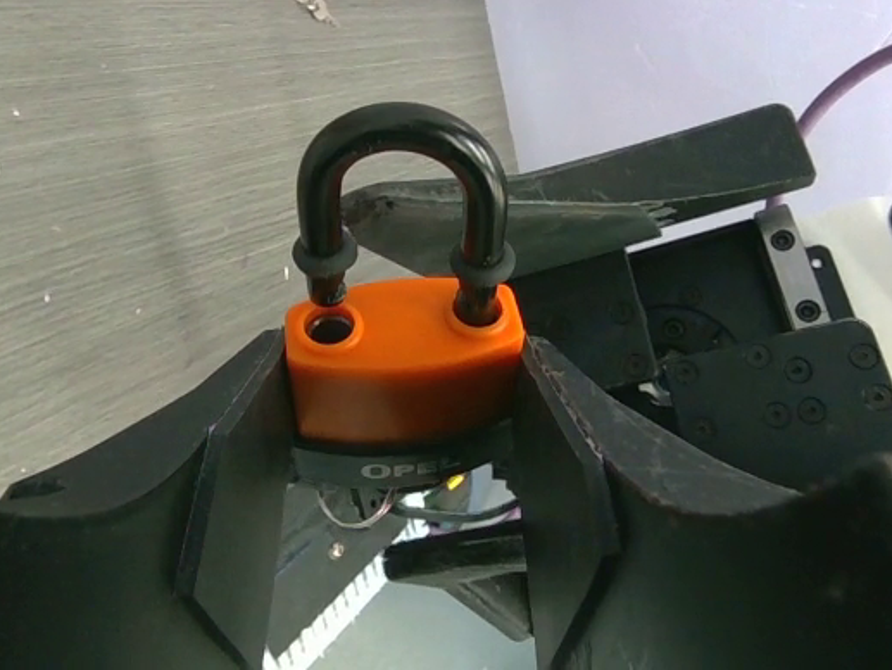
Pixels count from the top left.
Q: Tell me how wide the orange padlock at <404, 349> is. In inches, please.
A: Approx. 1.3 in.
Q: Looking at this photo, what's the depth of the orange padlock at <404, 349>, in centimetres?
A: Approx. 12.6 cm.
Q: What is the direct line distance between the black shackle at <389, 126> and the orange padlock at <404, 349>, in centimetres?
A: Approx. 4.1 cm.
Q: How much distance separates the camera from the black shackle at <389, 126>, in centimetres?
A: Approx. 10.2 cm.
